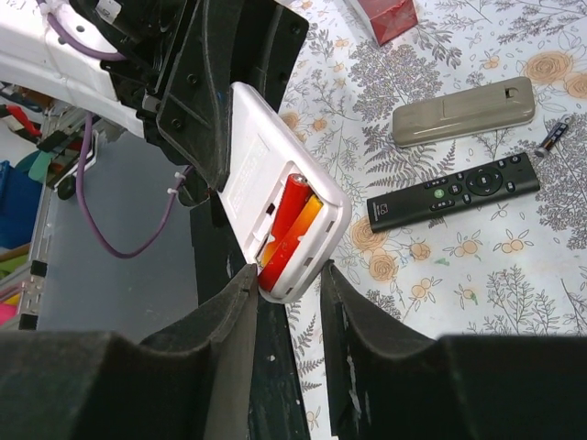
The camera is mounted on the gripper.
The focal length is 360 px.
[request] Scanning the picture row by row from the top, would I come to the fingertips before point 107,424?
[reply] Yes.
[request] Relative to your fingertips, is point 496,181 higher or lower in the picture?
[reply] Point 496,181 is higher in the picture.
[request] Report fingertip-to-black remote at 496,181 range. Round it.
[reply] Around 26 cm to the black remote.
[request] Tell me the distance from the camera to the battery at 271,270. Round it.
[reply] Depth: 14 cm.
